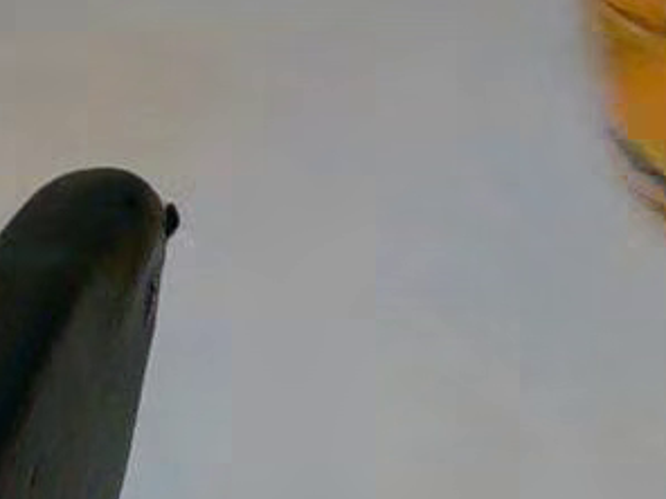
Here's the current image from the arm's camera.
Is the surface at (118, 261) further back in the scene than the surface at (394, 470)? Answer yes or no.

no

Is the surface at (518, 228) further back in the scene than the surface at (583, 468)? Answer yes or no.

yes

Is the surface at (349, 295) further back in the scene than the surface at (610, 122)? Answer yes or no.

no

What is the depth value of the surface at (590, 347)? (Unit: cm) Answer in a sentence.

The image puts the surface at (590, 347) at a depth of 39.5 centimeters.

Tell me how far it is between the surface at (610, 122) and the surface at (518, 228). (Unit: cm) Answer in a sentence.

Going straight from the surface at (610, 122) to the surface at (518, 228) covers 12.8 centimeters.

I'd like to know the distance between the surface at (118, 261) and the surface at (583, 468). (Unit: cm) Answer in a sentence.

The actual distance between the surface at (118, 261) and the surface at (583, 468) is close to 29.2 centimeters.

